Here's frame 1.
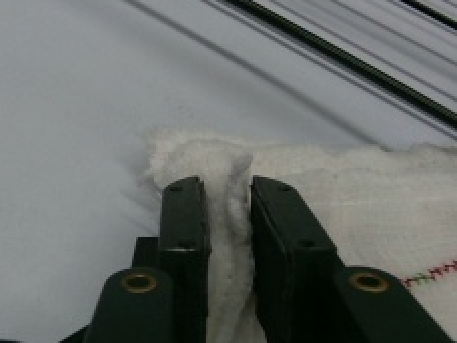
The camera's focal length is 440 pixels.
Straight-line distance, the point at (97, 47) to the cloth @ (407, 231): 11cm.
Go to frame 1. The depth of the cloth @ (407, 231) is 11cm.
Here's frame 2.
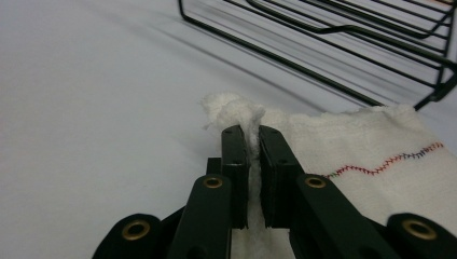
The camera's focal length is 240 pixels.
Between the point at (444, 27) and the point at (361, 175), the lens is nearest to the point at (361, 175).
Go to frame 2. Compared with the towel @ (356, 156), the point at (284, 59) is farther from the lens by 6cm.
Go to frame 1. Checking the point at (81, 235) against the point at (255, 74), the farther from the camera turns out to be the point at (255, 74).
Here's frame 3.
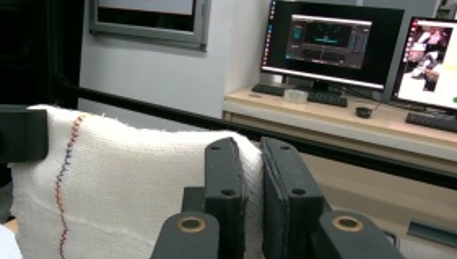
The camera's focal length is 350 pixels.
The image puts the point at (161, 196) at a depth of 13cm.
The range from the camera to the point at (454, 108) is 150cm.
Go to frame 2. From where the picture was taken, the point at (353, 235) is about 5cm away.
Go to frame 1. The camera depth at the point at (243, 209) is 10cm.
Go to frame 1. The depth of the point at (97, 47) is 15cm.
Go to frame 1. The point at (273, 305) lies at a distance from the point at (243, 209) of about 3cm.
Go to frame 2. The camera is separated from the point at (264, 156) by 9cm.
